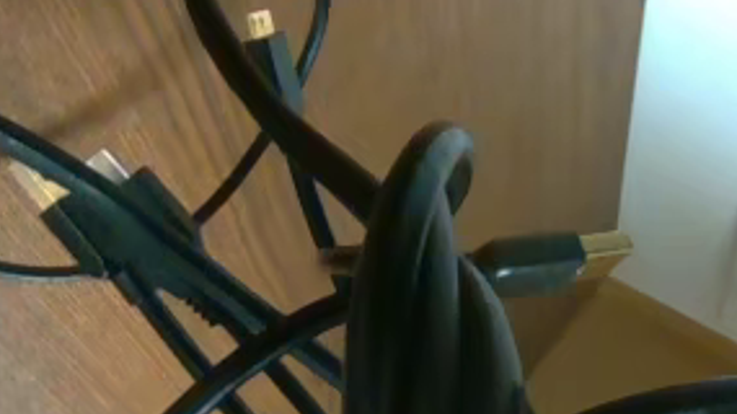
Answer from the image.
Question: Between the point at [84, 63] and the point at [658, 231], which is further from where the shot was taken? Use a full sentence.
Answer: Measured from the camera, the farther of the point at [658, 231] and the point at [84, 63] is the point at [658, 231].

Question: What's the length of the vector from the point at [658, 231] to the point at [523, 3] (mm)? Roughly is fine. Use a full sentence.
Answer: Taking depth into account, the point at [658, 231] and the point at [523, 3] are 464 millimeters apart.

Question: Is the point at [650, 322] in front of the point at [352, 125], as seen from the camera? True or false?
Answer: False

